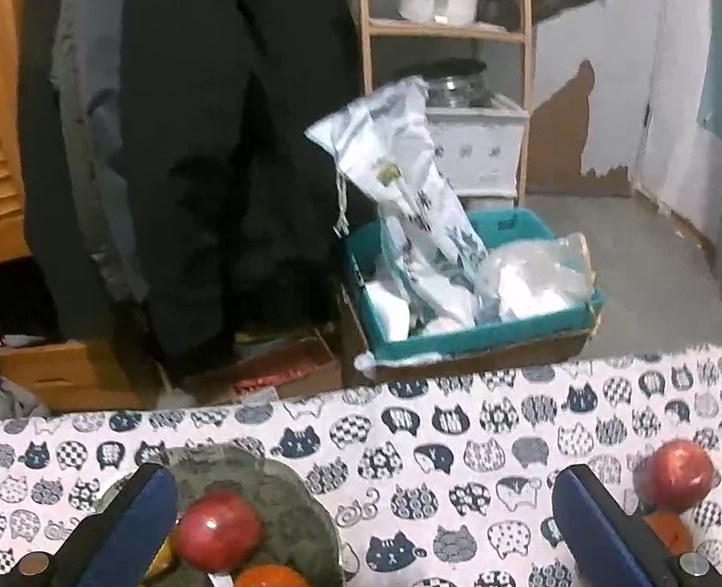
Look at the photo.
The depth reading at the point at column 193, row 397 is 84.9 centimetres.
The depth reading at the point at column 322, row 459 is 40.5 centimetres.
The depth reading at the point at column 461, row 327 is 61.6 centimetres.
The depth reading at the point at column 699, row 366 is 45.8 centimetres.
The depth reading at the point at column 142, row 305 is 62.7 centimetres.
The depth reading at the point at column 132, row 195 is 49.3 centimetres.
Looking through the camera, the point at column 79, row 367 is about 77.2 centimetres away.
